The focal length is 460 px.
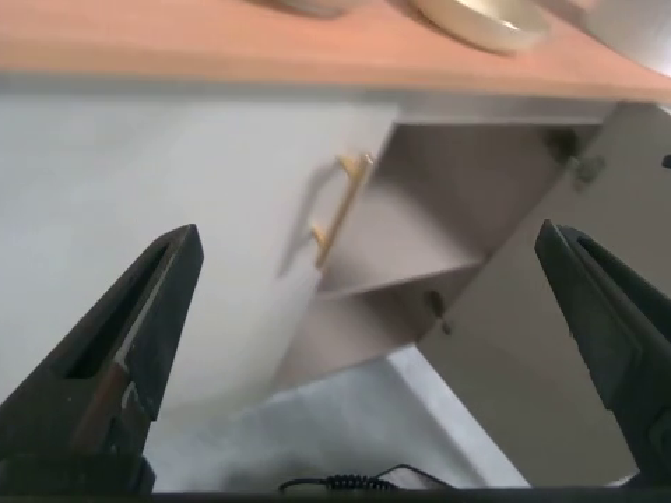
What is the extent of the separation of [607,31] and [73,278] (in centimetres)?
65.7

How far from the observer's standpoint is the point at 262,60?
0.846ft

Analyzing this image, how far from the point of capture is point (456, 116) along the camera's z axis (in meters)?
0.417

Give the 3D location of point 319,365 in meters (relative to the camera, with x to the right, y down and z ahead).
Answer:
(-0.029, 0.214, 0.854)

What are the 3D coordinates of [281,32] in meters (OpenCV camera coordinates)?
(-0.033, -0.137, 0.287)

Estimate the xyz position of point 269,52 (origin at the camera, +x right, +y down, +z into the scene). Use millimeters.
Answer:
(-38, -114, 260)

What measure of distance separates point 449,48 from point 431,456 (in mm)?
864

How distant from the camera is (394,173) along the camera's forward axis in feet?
2.922

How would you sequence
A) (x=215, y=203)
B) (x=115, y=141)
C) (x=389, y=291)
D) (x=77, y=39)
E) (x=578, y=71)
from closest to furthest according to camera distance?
(x=77, y=39) < (x=115, y=141) < (x=215, y=203) < (x=578, y=71) < (x=389, y=291)

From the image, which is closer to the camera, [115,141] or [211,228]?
[115,141]

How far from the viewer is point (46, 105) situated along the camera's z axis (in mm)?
231

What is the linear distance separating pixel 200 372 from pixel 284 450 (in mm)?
363

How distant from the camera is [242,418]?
2.883 feet

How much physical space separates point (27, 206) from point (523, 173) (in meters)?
0.660

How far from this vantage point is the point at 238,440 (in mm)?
856

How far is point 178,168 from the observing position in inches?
11.98

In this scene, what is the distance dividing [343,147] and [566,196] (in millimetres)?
440

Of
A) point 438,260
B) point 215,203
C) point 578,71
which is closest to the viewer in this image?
point 215,203

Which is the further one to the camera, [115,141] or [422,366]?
[422,366]

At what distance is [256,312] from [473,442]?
0.749 m

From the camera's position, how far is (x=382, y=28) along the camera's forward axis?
1.168ft

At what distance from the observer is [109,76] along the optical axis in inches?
8.73
